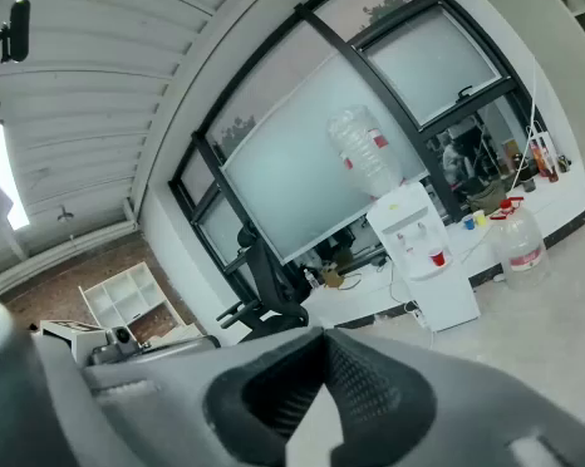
Which is more close to camera, the spot at pixel (195, 294) or the spot at pixel (330, 246)?
=> The spot at pixel (330, 246).
What's the distance from my viewpoint to the spot at pixel (447, 97)?
=> 35.4 in.
Could you estimate how far the spot at pixel (478, 134) is from the camera?
=> 36.4 in.
Please report the distance between the lens and the spot at pixel (424, 97).
=> 38.6 in.
depth from camera for the spot at pixel (150, 219)
=> 107.6 in.
How far is the spot at pixel (451, 222) from where the picture was taken?
=> 44.1 in.
